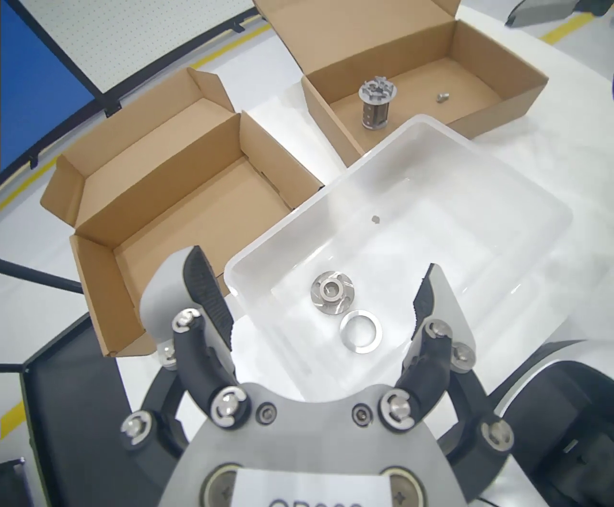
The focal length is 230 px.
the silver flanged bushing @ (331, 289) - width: 0.056 meters.
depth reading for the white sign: 0.047 meters.
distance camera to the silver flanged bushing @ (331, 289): 0.299 meters.
